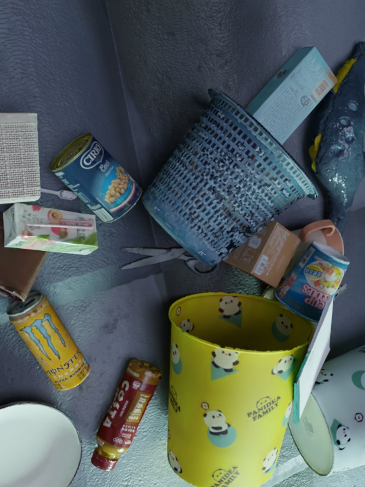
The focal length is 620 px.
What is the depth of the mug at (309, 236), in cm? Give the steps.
Edges: (281, 278), (344, 251)
Actual size ≈ 11.9 cm
Apparent size = √((344 - 281)² + (278 - 251)²) = 69 px
Depth = focal length · actual size / apparent size = 620 · 11.9 / 69 = 106.9 cm
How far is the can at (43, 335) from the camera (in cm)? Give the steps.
Edges: (24, 301), (77, 385)
Actual size ≈ 14.6 cm
Apparent size = √((77 - 24)² + (385 - 301)²) = 99 px
Depth = focal length · actual size / apparent size = 620 · 14.6 / 99 = 91.4 cm
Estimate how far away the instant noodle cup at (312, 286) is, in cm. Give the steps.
Edges: (333, 248), (293, 312)
Actual size ≈ 12.4 cm
Apparent size = √((333 - 293)² + (312 - 248)²) = 75 px
Depth = focal length · actual size / apparent size = 620 · 12.4 / 75 = 102.5 cm
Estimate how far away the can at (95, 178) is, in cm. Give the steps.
Edges: (65, 146), (129, 210)
Actual size ≈ 12.9 cm
Apparent size = √((129 - 65)² + (210 - 146)²) = 91 px
Depth = focal length · actual size / apparent size = 620 · 12.9 / 91 = 87.9 cm
